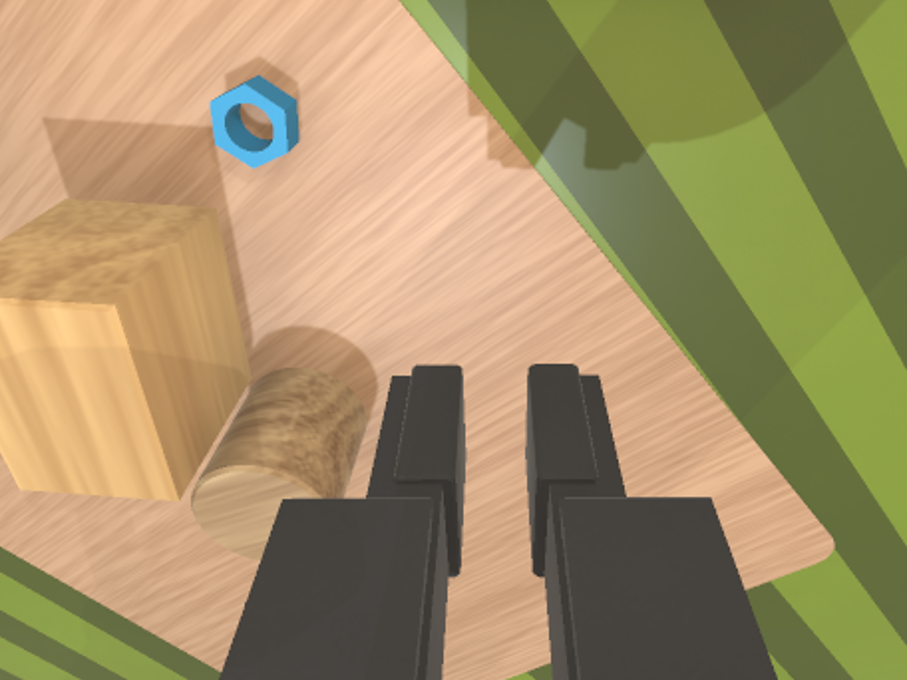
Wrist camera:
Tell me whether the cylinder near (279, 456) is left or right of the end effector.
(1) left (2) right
1

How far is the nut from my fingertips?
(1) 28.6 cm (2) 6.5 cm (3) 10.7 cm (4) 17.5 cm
3

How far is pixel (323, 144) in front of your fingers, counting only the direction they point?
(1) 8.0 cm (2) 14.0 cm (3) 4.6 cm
1

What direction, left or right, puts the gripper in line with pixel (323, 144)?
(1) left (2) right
1

